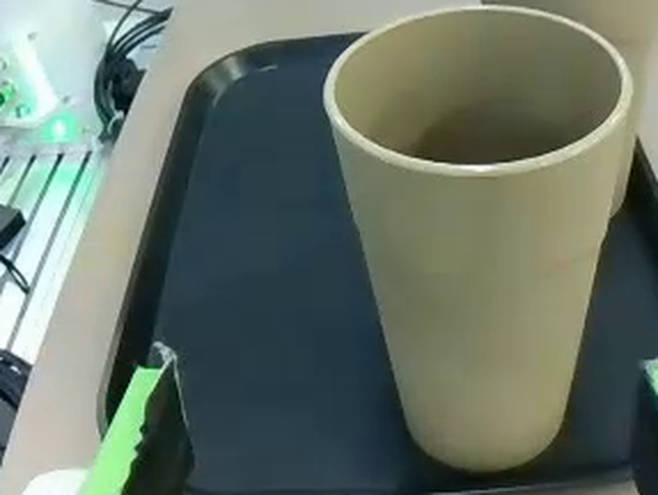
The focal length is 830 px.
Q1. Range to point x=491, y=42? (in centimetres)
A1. 25.9 cm.

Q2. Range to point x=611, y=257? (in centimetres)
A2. 38.3 cm.

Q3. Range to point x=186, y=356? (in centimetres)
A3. 38.0 cm.

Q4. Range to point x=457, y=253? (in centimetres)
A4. 22.0 cm.

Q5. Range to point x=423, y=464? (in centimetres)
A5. 32.1 cm.

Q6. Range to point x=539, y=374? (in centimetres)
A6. 27.0 cm.

